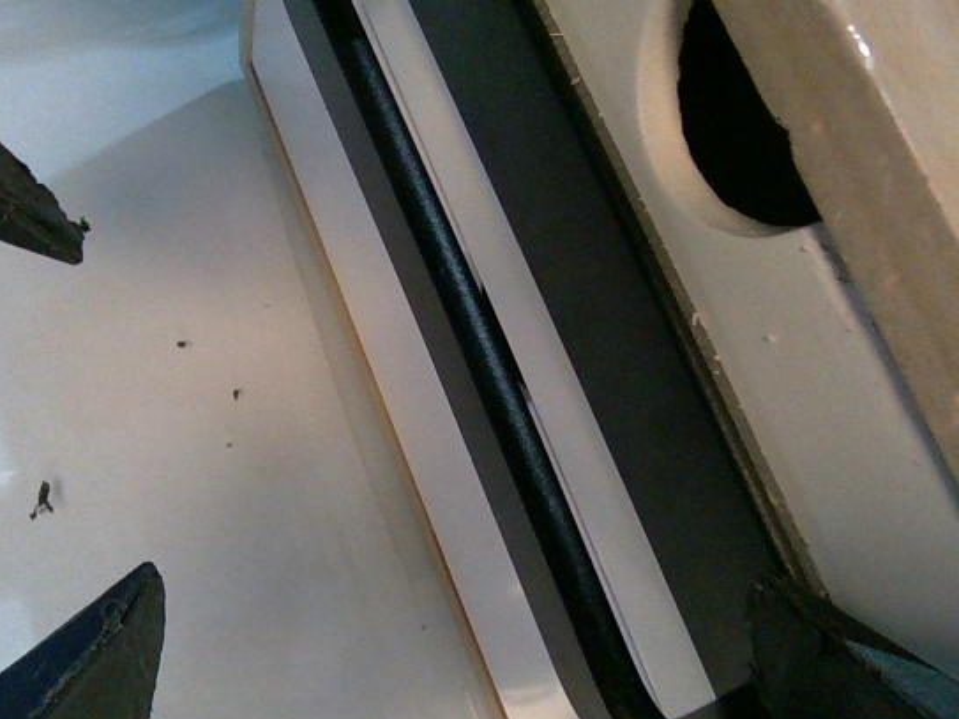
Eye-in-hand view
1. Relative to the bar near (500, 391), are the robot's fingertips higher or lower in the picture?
In the picture, the robot's fingertips appear lower than the bar near (500, 391).
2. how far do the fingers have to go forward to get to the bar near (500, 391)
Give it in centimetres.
Around 1.8 cm to go.
